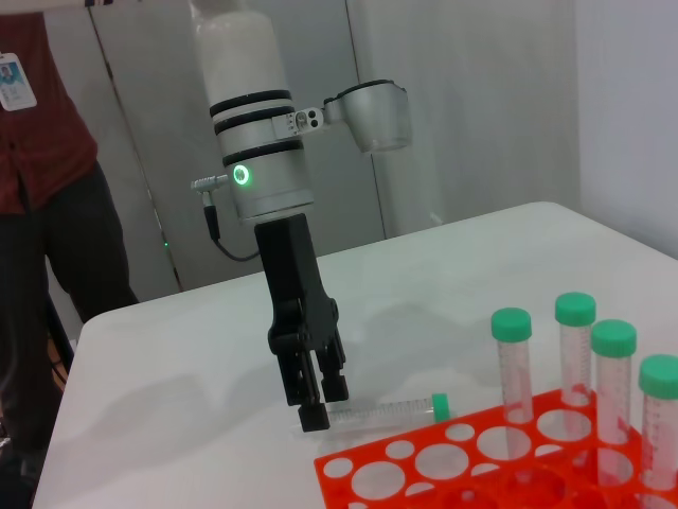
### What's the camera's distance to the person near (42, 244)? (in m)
Somewhere near 1.179m.

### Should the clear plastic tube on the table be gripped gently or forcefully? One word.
Gently

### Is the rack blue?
No, it's red.

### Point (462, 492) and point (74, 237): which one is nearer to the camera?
It looks like point (462, 492) is nearer.

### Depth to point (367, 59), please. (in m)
Roughly 1.409m.

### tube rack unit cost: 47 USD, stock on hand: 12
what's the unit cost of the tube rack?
The tube rack costs 47 USD per unit.

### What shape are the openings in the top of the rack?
The openings are round.

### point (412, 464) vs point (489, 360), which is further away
Point (489, 360), I'd say.

